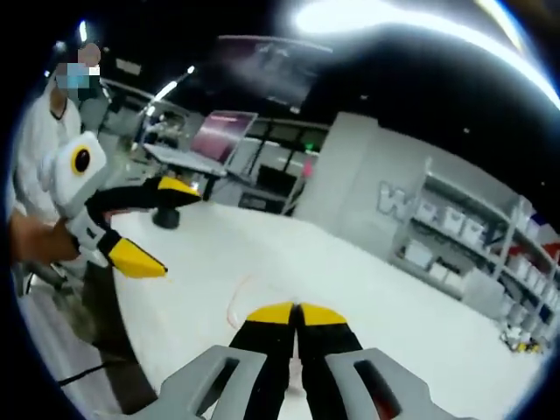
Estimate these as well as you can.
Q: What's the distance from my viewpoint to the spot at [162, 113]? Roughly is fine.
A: roughly 304 cm
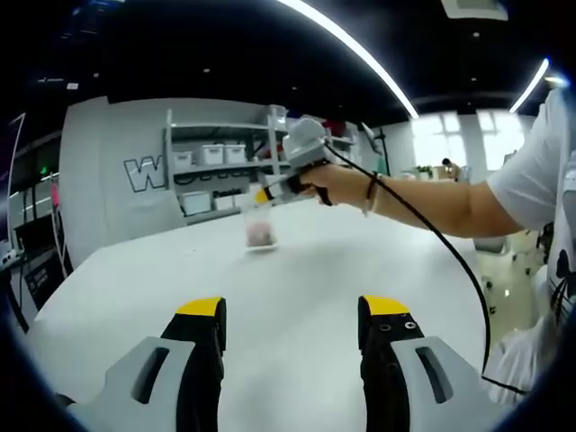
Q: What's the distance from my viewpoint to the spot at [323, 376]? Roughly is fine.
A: roughly 11 cm
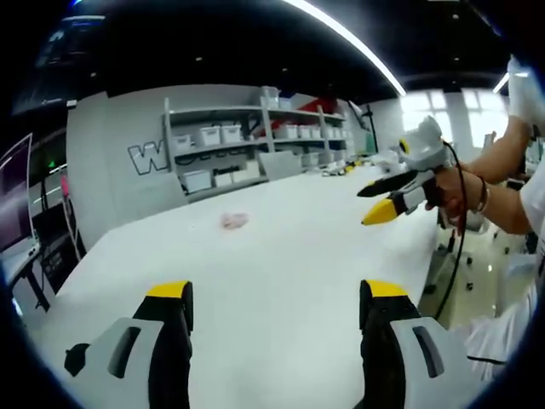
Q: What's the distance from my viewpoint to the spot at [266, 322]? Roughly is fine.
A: roughly 15 cm
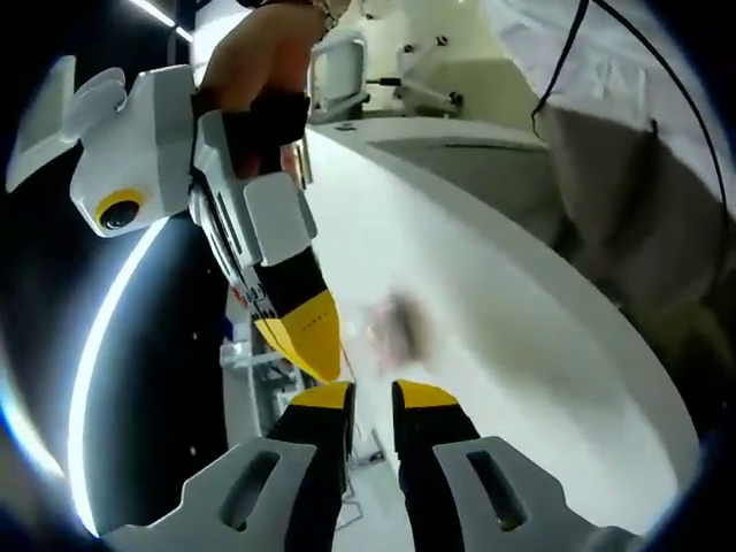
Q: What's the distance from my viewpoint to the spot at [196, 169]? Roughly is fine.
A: roughly 7 cm
